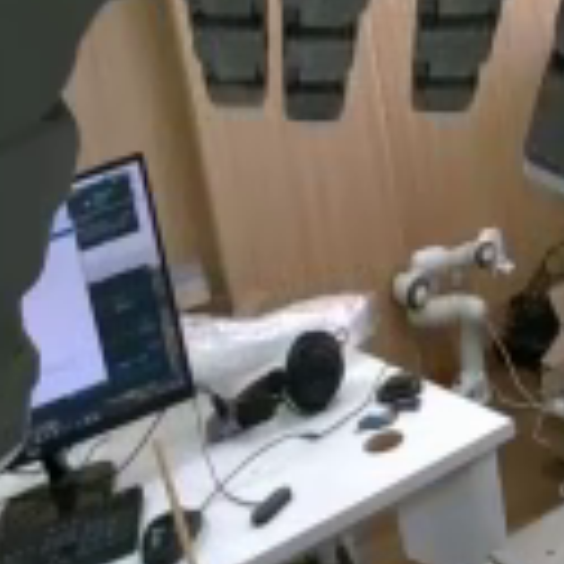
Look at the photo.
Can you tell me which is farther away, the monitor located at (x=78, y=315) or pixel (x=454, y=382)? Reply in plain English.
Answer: When the monitor located at (x=78, y=315) and pixel (x=454, y=382) are compared by camera distance, the farther is pixel (x=454, y=382).
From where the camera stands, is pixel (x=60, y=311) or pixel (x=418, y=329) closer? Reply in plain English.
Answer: Of the two, pixel (x=60, y=311) and pixel (x=418, y=329), the one nearest the camera is pixel (x=60, y=311).
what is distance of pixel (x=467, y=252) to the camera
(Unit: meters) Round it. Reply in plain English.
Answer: Pixel (x=467, y=252) is at a depth of 2.78 m.
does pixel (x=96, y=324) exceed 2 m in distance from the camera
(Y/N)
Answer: N.
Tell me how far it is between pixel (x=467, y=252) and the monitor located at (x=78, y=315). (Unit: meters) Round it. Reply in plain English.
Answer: Taking depth into account, pixel (x=467, y=252) and the monitor located at (x=78, y=315) are 2.13 m apart.
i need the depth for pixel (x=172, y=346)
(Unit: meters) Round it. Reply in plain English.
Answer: The estimated depth of pixel (x=172, y=346) from the camera is 1.03 m.
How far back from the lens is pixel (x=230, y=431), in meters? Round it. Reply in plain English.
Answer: The estimated depth of pixel (x=230, y=431) from the camera is 1.10 m.
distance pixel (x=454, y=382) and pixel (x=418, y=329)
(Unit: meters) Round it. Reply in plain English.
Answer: The distance of pixel (x=454, y=382) from pixel (x=418, y=329) is about 0.31 m.
